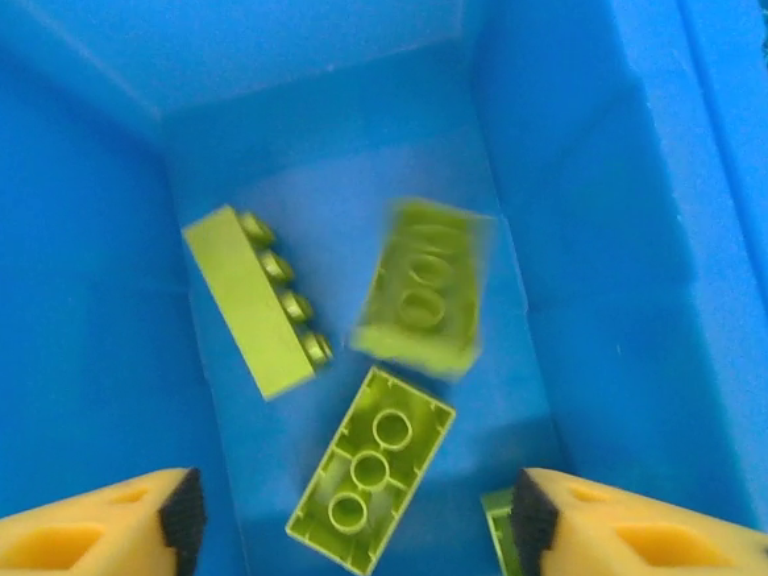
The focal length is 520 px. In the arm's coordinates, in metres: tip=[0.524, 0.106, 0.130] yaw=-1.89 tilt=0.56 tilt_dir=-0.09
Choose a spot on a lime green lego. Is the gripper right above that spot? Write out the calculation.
Lime green lego: at (393, 429)
Spot straight below the gripper: (392, 423)
Offset right in the picture ≈ 0.000 m
Offset up in the picture ≈ -0.002 m
Picture right, in the arm's axes = (cos(yaw), sin(yaw)) = (cos(-1.89), sin(-1.89)) = (-0.314, -0.949)
Picture up, in the arm's axes = (-sin(yaw), cos(yaw)) = (0.949, -0.314)
Move = offset right · picture right + offset up · picture up = 0.000 · (-0.314, -0.949) + (-0.002) · (0.949, -0.314) = (-0.002, 0.001) m
Target = tip + move = (0.524, 0.106) + (-0.002, 0.001) = (0.522, 0.107) m
Distance to move = √((-0.002)² + 0.001²) = 0.002 m
Lined up (within 0.02 m)? 0.002 < 0.02, so yes
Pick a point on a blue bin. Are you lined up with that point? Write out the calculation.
Blue bin: at (597, 117)
Spot straight below the gripper: (392, 423)
Offset right in the picture ≈ 0.049 m
Offset up in the picture ≈ 0.073 m
Picture right, in the arm's axes = (cos(yaw), sin(yaw)) = (cos(-1.89), sin(-1.89)) = (-0.314, -0.949)
Picture up, in the arm's axes = (-sin(yaw), cos(yaw)) = (0.949, -0.314)
Move = offset right · picture right + offset up · picture up = 0.049 · (-0.314, -0.949) + 0.073 · (0.949, -0.314) = (0.054, -0.069) m
Target = tip + move = (0.524, 0.106) + (0.054, -0.069) = (0.578, 0.037) m
Distance to move = √(0.054² + (-0.069)²) = 0.088 m
Lined up (within 0.02 m)? 0.088 ≥ 0.02, so no
